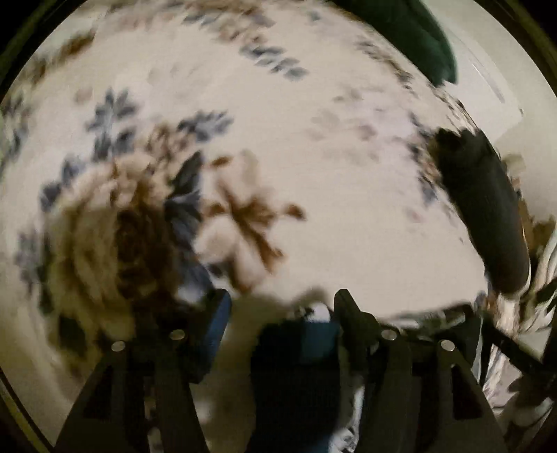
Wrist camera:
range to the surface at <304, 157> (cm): 13
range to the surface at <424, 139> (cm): 22
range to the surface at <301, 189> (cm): 13
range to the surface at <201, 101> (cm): 12
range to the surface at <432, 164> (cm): 20
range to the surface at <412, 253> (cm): 15
